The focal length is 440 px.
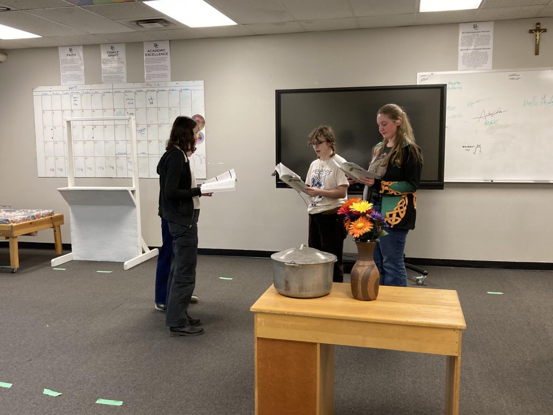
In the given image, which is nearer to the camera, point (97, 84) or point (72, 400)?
point (72, 400)

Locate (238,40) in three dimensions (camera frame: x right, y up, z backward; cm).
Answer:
(-40, 176, -467)

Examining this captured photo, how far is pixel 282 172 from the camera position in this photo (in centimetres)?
265

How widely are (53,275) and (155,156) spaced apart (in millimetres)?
1635

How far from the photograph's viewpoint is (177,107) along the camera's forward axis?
4879 millimetres

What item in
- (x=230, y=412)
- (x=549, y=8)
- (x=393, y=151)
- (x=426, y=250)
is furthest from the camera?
(x=426, y=250)

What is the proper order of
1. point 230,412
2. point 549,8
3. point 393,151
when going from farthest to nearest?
point 549,8 → point 393,151 → point 230,412

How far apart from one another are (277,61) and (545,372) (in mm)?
3582

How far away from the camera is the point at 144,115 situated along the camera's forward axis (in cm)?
497

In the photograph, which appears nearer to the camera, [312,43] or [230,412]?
[230,412]

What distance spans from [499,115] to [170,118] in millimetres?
3354

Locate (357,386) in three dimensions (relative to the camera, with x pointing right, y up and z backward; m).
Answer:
(0.40, -0.88, -2.18)

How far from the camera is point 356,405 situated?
6.61 ft

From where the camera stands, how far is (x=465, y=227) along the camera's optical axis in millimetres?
4344

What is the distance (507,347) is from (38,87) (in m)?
5.41

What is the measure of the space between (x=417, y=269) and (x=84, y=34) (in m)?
4.07

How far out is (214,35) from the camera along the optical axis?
15.1 feet

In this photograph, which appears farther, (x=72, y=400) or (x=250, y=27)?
(x=250, y=27)

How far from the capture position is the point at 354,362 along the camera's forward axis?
95.2 inches

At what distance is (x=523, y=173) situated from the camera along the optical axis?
417 cm

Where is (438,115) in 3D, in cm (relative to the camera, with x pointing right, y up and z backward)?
(150, 85, -408)

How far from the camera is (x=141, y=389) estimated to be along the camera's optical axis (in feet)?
7.05

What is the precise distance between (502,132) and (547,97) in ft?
1.57
